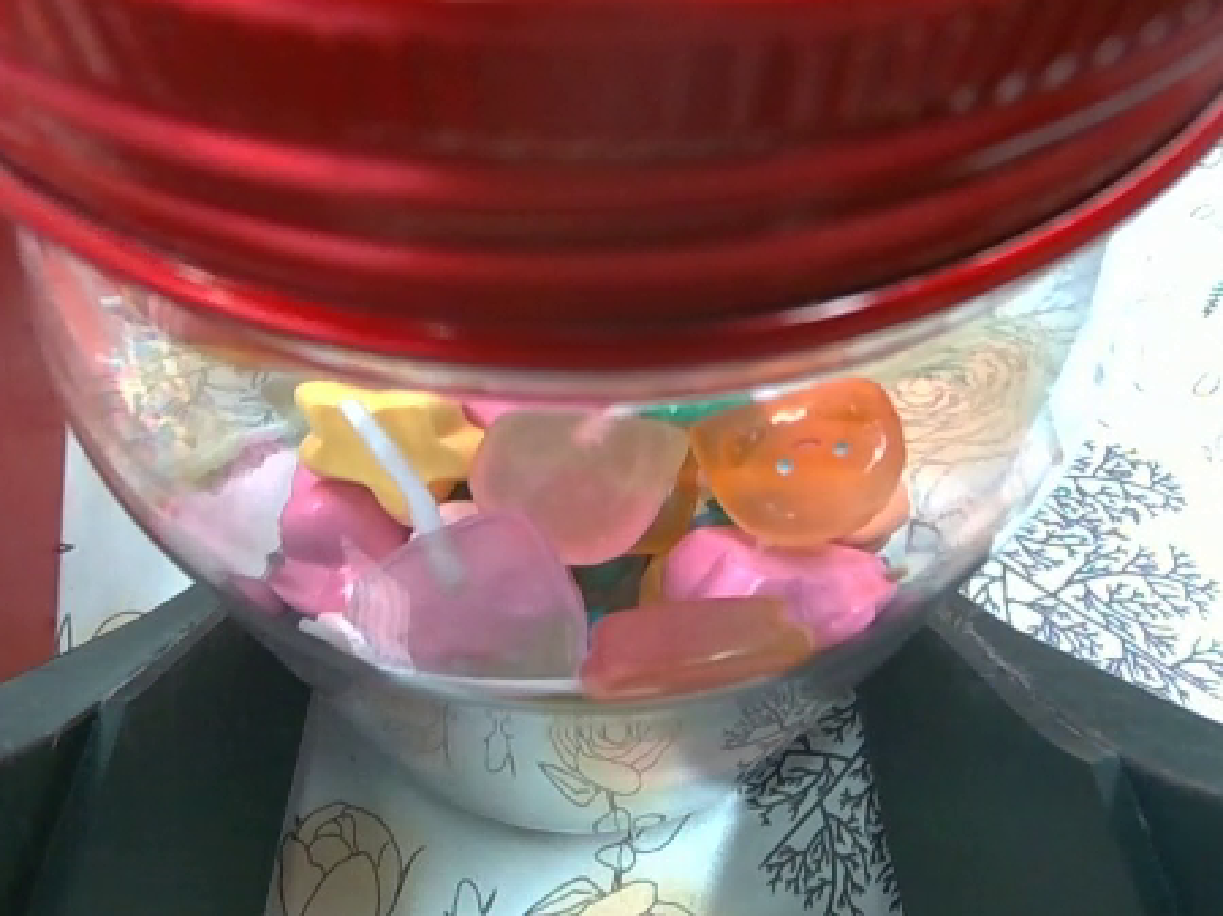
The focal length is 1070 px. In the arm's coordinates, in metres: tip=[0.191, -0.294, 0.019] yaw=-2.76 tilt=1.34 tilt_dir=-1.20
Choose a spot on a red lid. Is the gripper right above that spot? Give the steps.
Red lid: pixel (539, 72)
Spot straight below the gripper: (582, 577)
Gap right in the image ≈ -0.002 m
Gap up in the image ≈ -0.019 m, ignoring height (the point only appears above the landing spot because of the viewpoint)
Image right, in the arm's axes = (cos(yaw), sin(yaw)) = (cos(-2.76), sin(-2.76)) = (-0.928, -0.372)
Image up, in the arm's axes = (-sin(yaw), cos(yaw)) = (0.372, -0.928)
Move = gap right · image right + gap up · image up = -0.002 · (-0.928, -0.372) + (-0.019) · (0.372, -0.928) = (-0.005, 0.018) m
Goal = tip + move = (0.191, -0.294) + (-0.005, 0.018) = (0.186, -0.276) m
Length of the move = √((-0.005)² + 0.018²) = 0.019 m
Lined up (within 0.02 m)? 0.019 < 0.02, so yes
